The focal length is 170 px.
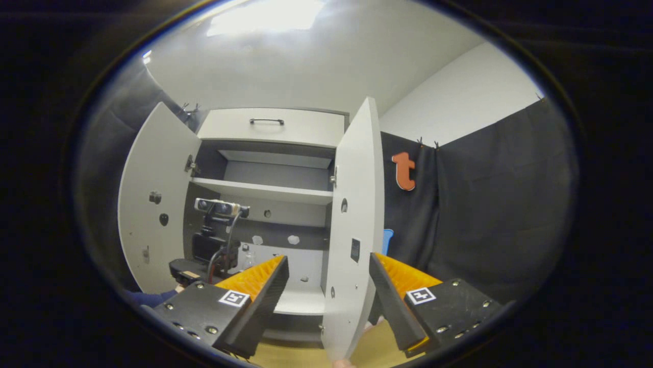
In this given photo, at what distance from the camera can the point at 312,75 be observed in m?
1.416

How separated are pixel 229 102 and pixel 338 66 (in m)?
1.564

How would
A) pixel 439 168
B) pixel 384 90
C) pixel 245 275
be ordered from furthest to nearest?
pixel 384 90
pixel 439 168
pixel 245 275

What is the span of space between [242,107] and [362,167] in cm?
54.2

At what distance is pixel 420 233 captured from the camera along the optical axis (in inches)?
33.04

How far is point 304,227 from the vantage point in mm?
718

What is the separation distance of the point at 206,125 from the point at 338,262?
2.181ft

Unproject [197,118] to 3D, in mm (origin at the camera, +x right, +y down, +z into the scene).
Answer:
(-858, -514, 740)

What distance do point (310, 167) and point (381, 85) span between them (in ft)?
5.328

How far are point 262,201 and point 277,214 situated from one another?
0.092 metres

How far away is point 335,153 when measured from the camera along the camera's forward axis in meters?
0.506

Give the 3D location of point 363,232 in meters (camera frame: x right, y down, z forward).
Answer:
(0.054, 0.077, 0.235)

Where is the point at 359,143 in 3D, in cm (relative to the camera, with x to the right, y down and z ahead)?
(6.1, -9.4, 29.4)

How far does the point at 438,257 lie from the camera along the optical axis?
2.529 ft

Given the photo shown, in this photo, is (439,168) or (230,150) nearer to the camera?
(230,150)

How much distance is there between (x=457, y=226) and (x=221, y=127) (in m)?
1.268

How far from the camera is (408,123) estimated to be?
1489 mm

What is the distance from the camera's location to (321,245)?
71.4 centimetres

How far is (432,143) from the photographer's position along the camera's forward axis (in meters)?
1.122

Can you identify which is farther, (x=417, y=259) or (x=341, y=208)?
(x=417, y=259)

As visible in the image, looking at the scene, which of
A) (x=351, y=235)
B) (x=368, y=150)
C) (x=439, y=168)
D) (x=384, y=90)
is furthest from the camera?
(x=384, y=90)

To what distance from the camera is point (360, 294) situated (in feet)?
0.656

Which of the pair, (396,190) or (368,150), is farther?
(396,190)
